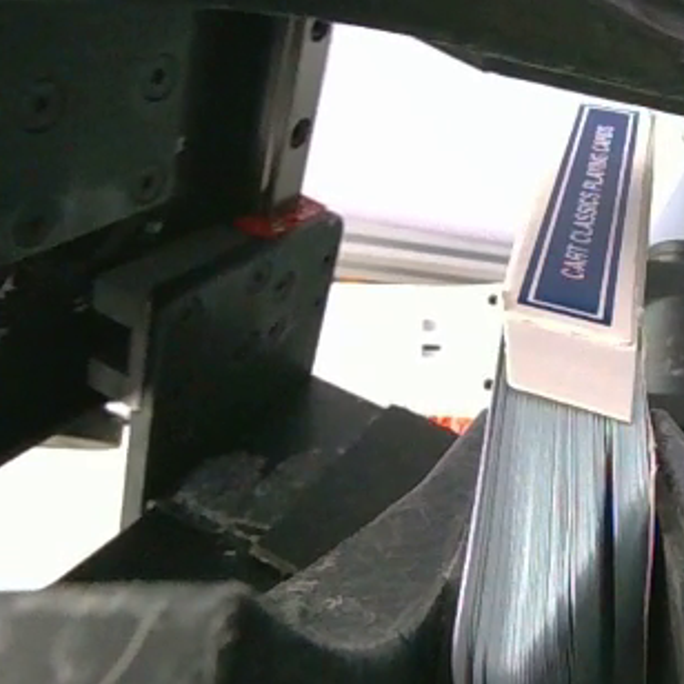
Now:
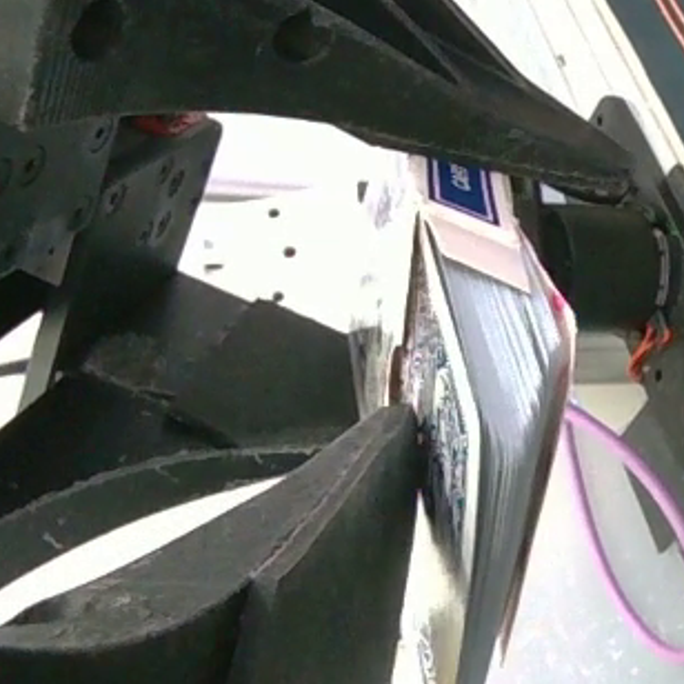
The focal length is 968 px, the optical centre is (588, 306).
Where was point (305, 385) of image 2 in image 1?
hidden
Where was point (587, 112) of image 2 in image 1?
out of view
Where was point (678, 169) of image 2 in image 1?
out of view
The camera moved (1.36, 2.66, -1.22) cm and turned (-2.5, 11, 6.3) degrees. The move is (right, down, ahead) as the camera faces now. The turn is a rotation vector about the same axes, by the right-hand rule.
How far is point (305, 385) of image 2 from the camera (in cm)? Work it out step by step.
In image 1: hidden, so can't triangulate
Depth ≈ 20.3 cm
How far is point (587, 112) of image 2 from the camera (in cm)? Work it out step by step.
In image 1: out of view, so can't triangulate
Depth ≈ 55.8 cm
